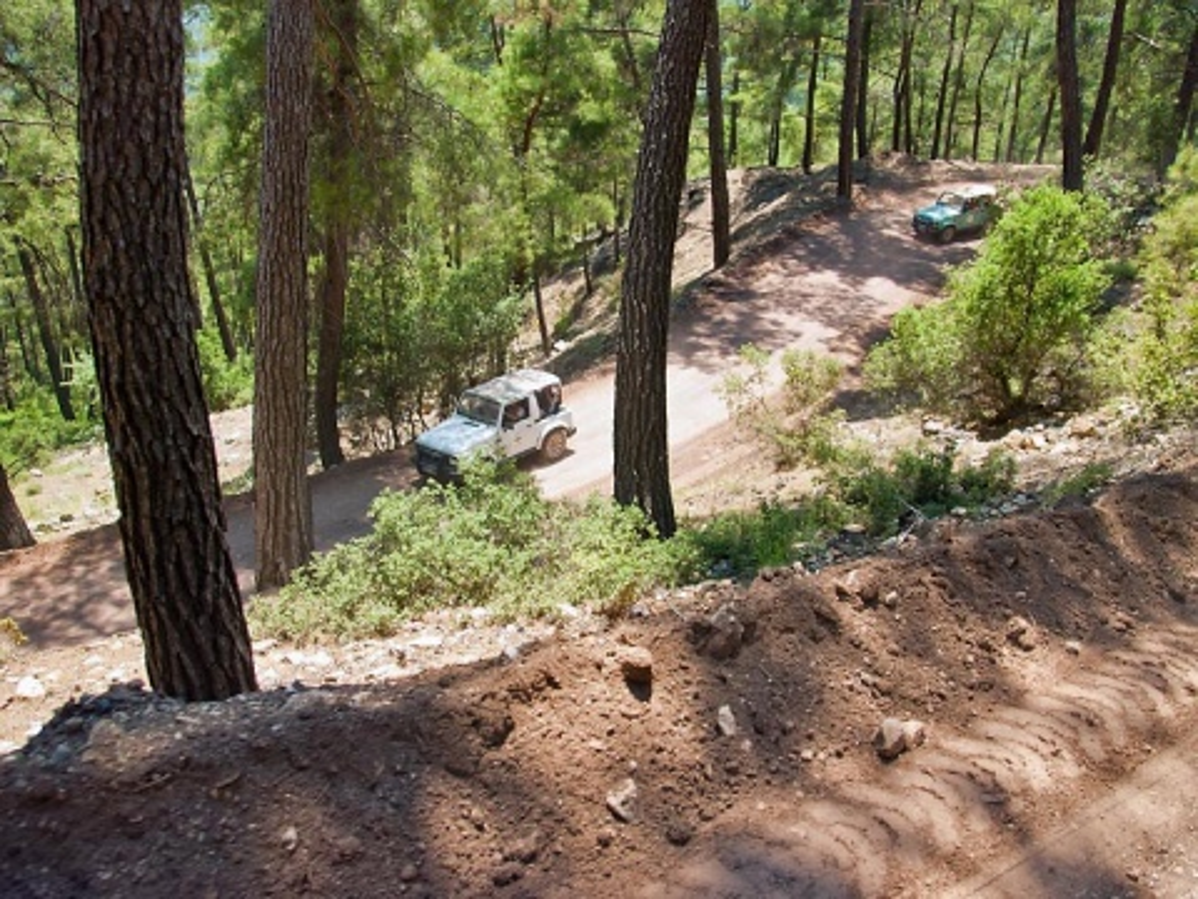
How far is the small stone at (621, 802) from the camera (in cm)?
391.6
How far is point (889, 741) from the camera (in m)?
4.324
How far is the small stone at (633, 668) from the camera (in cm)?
438.7
